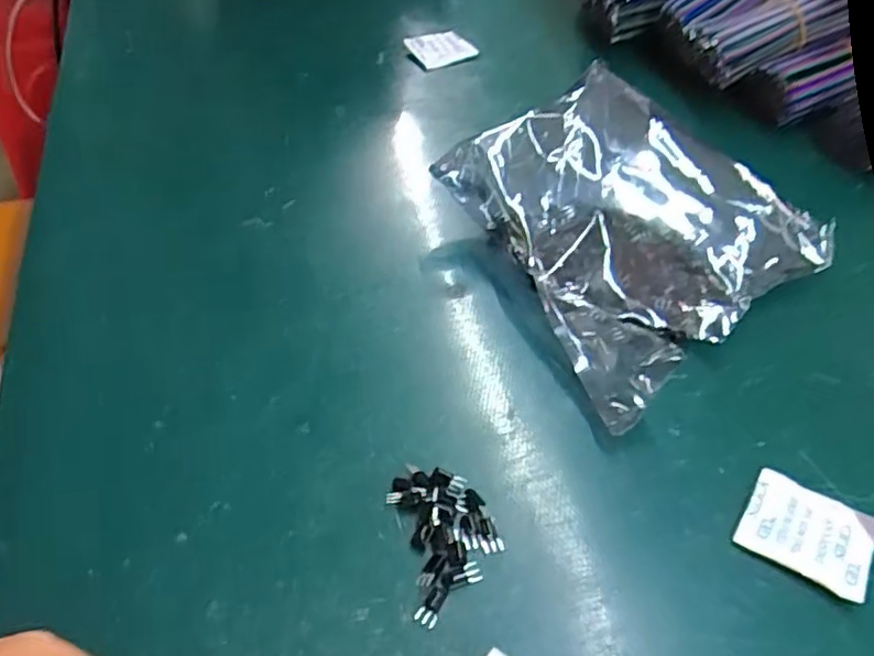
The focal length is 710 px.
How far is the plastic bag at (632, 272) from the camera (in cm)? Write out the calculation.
Endpoints: (536, 108), (725, 338)
Physical span ≈ 13.7 cm
Apparent span = √((725 − 536)² + (338 − 108)²) = 298 px
Distance = focal length × physical span / apparent span = 710 × 13.7 / 298 = 32.6 cm
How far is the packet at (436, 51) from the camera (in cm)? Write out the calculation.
Endpoints: (410, 55), (473, 45)
Physical span ≈ 4.0 cm
Apparent span = √((473 − 410)² + (55 − 45)²) = 64 px
Distance = focal length × physical span / apparent span = 710 × 4.0 / 64 = 44.4 cm
